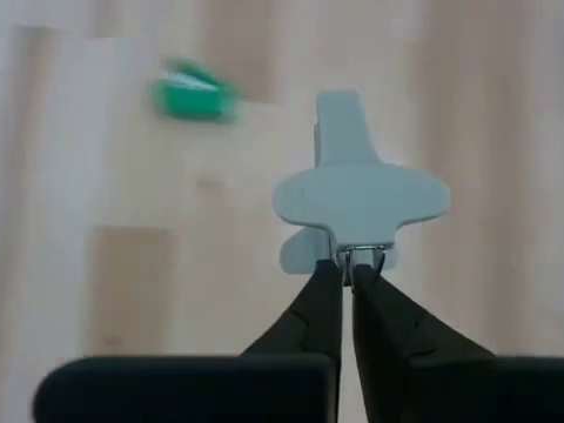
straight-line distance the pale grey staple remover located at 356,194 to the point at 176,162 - 132 mm.
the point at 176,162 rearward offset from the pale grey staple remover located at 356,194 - 107 mm.
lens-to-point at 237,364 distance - 36 mm.
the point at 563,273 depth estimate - 231 mm.
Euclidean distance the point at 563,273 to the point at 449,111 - 127 mm.
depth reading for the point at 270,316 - 206 mm.
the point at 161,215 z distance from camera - 203 mm.
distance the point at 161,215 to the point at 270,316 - 78 mm.
